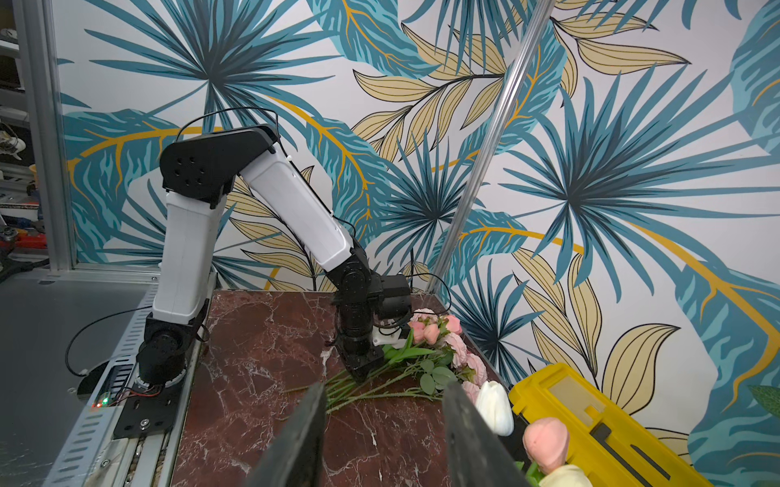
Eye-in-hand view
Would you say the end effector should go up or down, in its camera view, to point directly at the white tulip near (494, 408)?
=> Down.
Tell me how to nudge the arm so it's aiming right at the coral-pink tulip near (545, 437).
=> Right 14.3 cm; down 16.8 cm.
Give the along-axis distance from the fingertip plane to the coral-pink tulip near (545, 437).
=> Approximately 8.4 cm.
